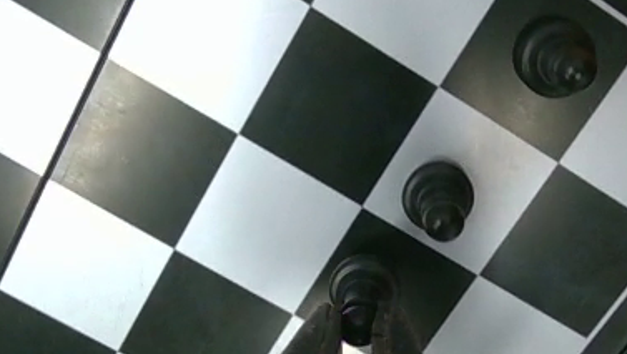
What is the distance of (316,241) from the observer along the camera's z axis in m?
0.16

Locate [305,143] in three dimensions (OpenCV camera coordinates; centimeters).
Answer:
(-0.1, -0.7, 15.9)

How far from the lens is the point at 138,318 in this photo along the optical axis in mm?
174

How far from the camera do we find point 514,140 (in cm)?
15.4

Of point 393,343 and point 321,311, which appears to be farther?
point 321,311

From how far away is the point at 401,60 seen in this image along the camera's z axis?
15.2 centimetres

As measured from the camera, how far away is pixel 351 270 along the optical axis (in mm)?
161

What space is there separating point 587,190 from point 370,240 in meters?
0.05

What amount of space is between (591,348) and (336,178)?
0.07m

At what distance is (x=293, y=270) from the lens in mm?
167

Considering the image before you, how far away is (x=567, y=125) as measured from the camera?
0.497 feet

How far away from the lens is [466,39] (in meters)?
0.15

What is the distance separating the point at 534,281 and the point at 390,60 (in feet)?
0.20

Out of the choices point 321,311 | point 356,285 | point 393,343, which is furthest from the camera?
point 356,285

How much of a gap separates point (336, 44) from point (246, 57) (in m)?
0.02

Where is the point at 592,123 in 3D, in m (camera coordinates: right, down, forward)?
(0.061, -0.012, 0.151)

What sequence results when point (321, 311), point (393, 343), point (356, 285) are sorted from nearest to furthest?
point (393, 343) → point (321, 311) → point (356, 285)

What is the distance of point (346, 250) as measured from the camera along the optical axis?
0.16 m

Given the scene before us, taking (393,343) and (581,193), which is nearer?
(393,343)

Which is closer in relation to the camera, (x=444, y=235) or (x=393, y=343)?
(x=393, y=343)

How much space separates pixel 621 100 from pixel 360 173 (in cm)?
5.9

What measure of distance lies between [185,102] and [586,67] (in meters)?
0.08

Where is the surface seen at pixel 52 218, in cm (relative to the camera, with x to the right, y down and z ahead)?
(-5.9, 1.0, 17.0)
